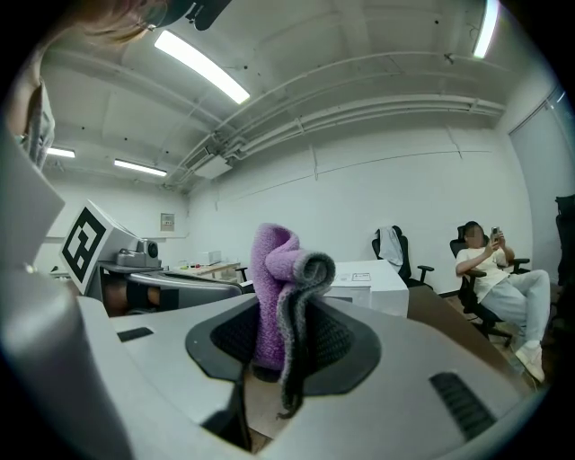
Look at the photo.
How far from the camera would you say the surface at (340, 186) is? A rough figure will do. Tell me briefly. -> Around 2.0 metres.
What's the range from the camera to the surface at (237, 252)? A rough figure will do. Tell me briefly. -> Around 2.8 metres.
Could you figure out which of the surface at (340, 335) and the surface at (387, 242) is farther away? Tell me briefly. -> Farther: the surface at (387, 242)
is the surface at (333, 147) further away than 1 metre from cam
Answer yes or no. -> yes
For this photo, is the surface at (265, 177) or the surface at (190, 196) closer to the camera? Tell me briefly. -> The surface at (265, 177) is closer.
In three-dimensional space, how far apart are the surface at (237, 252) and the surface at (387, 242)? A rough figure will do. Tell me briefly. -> approx 2.8 metres
